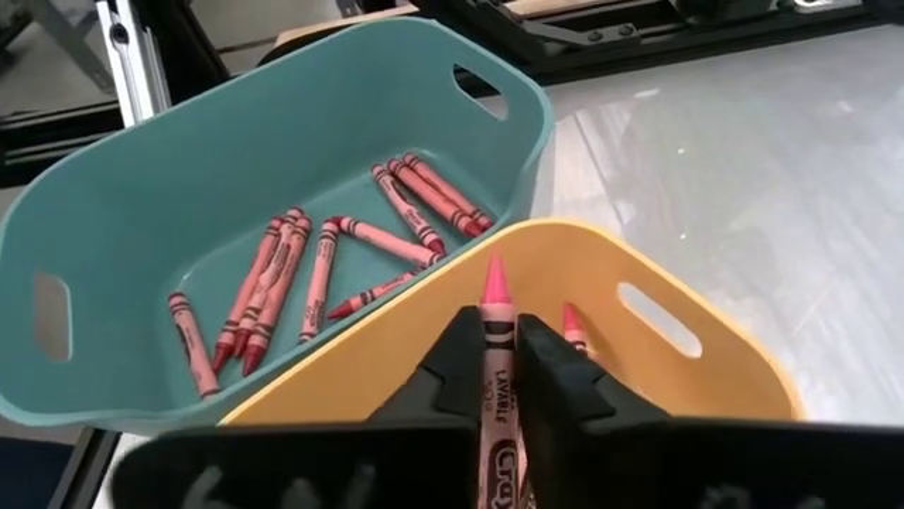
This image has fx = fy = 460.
- If the red crayon at column 447, row 209 slid steadily leftward across the picture while the pink wax crayon at column 180, row 308 stayed put, would their side-to-side gap shrink at first?
- yes
- Hooking the pink wax crayon at column 180, row 308 and towing it leftward across the picture would take it which way, away from the centre or toward the centre?
- away from the centre
- When a scanner sweeps this picture from top to bottom, does it reach the pink wax crayon at column 180, row 308 later than the red crayon at column 447, row 209?
- yes
